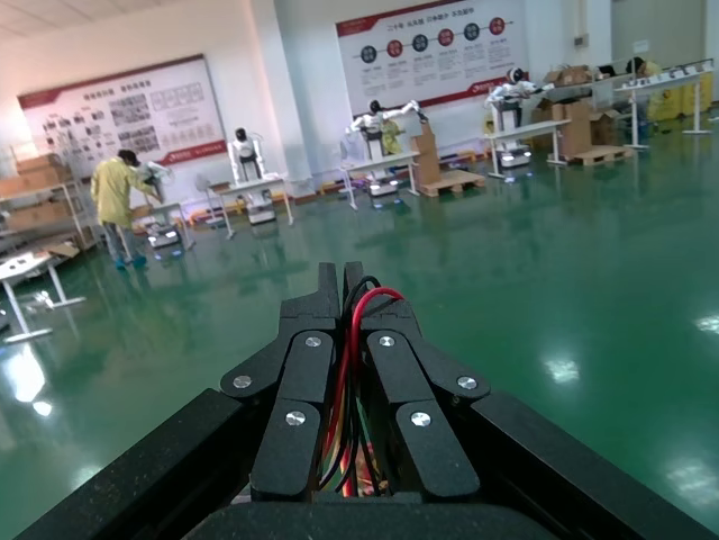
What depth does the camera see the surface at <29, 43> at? The depth is 28.9 feet.
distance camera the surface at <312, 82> 32.8 feet.
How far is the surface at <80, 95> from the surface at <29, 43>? It comes to 4.1 feet.
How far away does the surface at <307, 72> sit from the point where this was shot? 32.6 feet or so.
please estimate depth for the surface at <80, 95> The surface at <80, 95> sits about 30.2 feet away.
